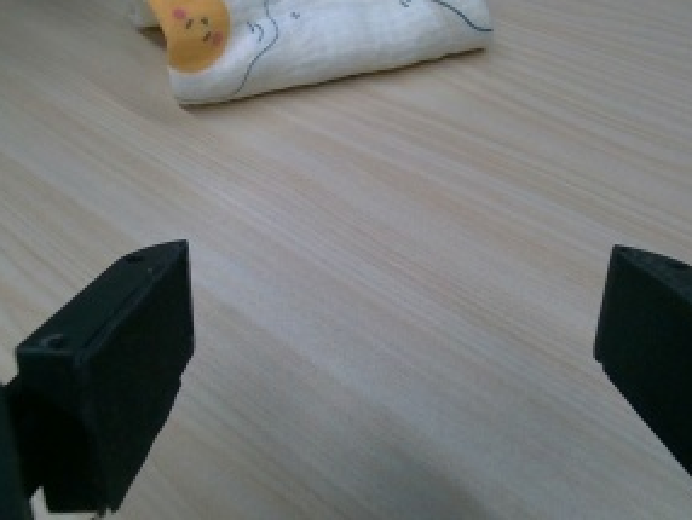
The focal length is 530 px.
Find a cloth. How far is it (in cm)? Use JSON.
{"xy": [303, 6], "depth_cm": 22.0}
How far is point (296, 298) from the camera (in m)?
0.161
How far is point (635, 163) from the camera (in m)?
0.204
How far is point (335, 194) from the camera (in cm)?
18.9
